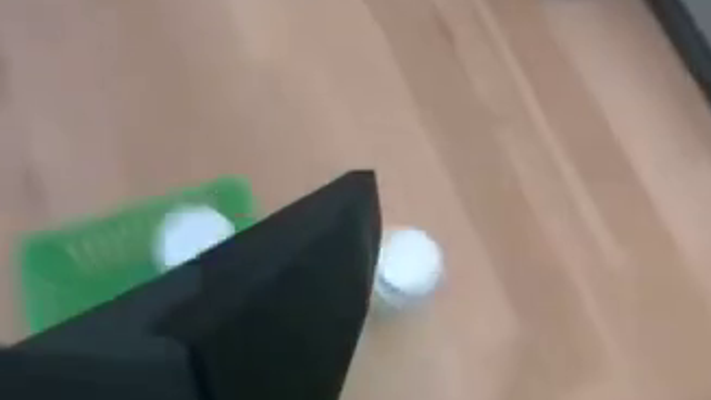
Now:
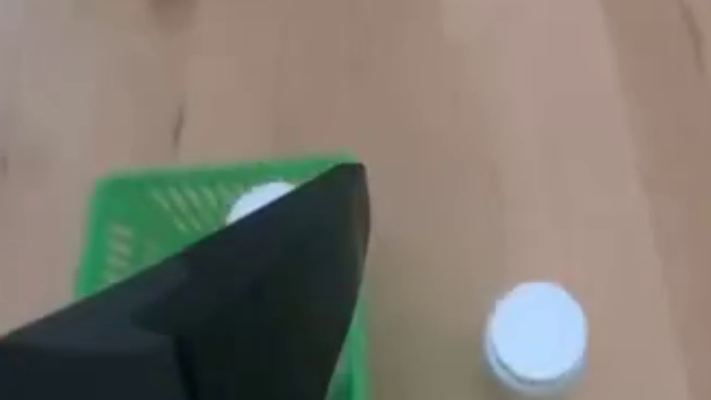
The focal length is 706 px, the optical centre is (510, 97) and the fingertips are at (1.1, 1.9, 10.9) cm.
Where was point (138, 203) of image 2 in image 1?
[56, 257]
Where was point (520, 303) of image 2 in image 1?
[397, 246]
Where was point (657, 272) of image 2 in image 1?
[463, 208]
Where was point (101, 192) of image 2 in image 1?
[23, 253]
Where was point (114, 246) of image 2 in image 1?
[44, 297]
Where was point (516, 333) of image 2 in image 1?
[398, 268]
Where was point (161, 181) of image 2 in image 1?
[79, 234]
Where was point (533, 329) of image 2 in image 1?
[410, 262]
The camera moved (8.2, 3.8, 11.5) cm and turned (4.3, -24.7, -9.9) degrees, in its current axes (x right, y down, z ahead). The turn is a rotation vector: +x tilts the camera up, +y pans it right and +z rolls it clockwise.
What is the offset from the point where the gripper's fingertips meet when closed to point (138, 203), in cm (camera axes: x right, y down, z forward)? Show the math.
Match in image 1: (56, 257)
Lens distortion: small
With the camera's turn undone = (56, 257) rotated by (-4.3, 24.7, 9.9) degrees = (385, 239)
Disparity in x = 385 - 138 = 247 px
Pixels from centre = 385 - 510 = -125 px
Depth = (focal length · move right - pixels from centre · move ahead) / disparity = (706 · 8.2 - (-125) · 11.5) / 247 = (5789.2 - (-1437.5)) / 247 = 7226.7 / 247 = 29.3 cm
Right of the camera ≈ -15.6 cm
Down from the camera ≈ 4.4 cm
From the fingertips = (right, down, depth) - fingertips = (-15.6, 4.4, 29.3) - (1.1, 1.9, 10.9) = (-16.7, 2.5, 18.4) cm
Between the fingers? no
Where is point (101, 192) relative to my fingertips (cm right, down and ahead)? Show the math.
Match in image 1: (23, 253)
Lens distortion: small
With the camera's turn undone = (23, 253) rotated by (-4.3, 24.7, 9.9) degrees = (363, 229)
Disparity in x = 363 - 101 = 262 px
Pixels from centre = 363 - 510 = -147 px
Depth = (focal length · move right - pixels from centre · move ahead) / disparity = (706 · 8.2 - (-147) · 11.5) / 262 = (5789.2 - (-1690.5)) / 262 = 7479.7 / 262 = 28.5 cm
Right of the camera ≈ -16.7 cm
Down from the camera ≈ 3.9 cm
From the fingertips = (right, down, depth) - fingertips = (-16.7, 3.9, 28.5) - (1.1, 1.9, 10.9) = (-17.8, 2.0, 17.6) cm
Between the fingers? no
